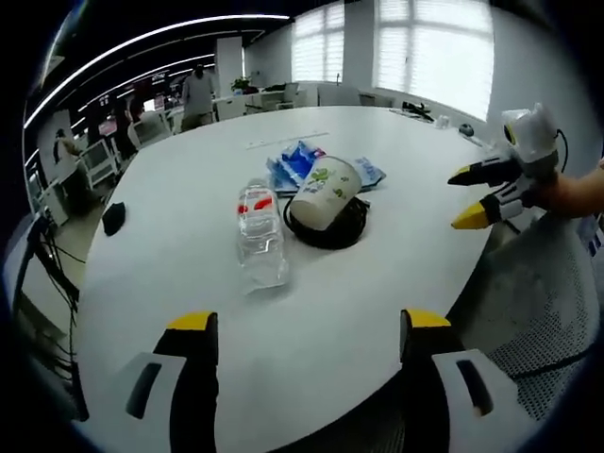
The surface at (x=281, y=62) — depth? 3895 mm
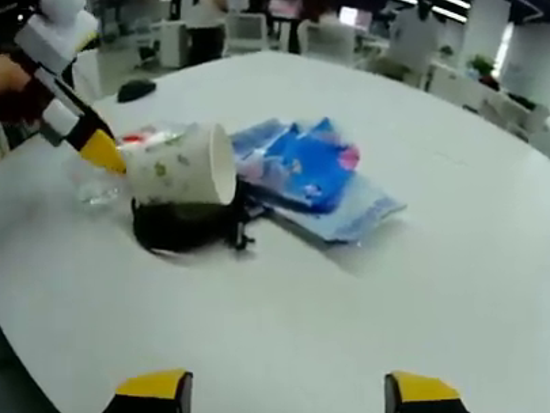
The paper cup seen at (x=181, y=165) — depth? 213 mm
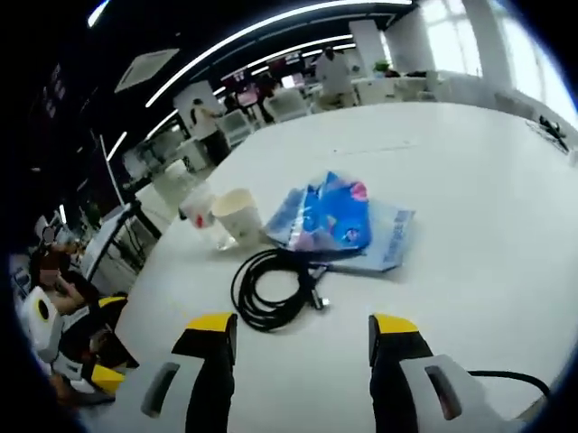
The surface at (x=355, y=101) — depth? 2350 mm
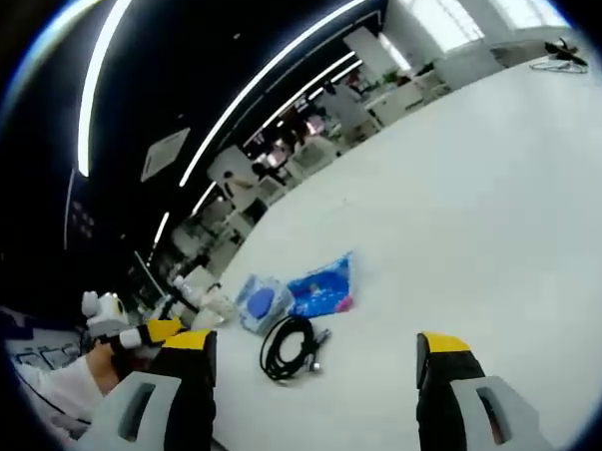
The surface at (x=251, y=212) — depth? 3596 mm
